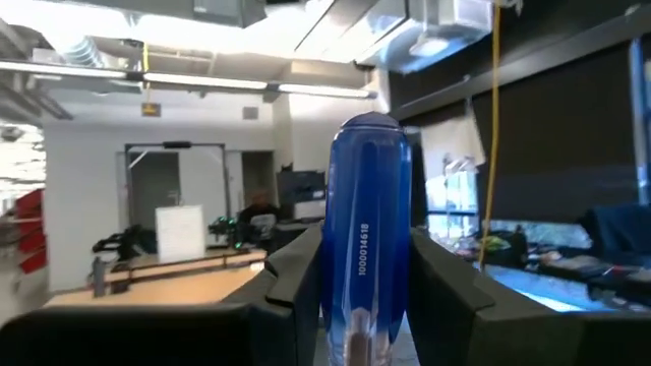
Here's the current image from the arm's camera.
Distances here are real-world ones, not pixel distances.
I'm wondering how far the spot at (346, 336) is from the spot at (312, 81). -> 14.4 ft.
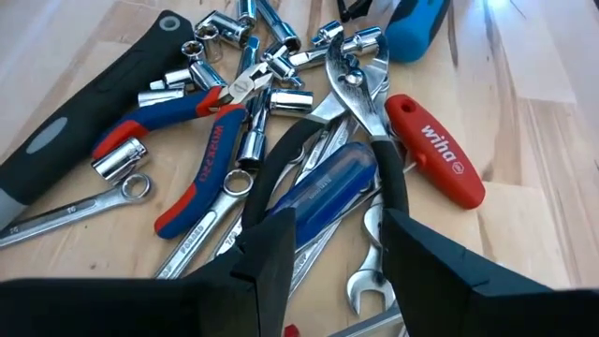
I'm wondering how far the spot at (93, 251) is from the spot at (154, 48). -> 0.4 ft.
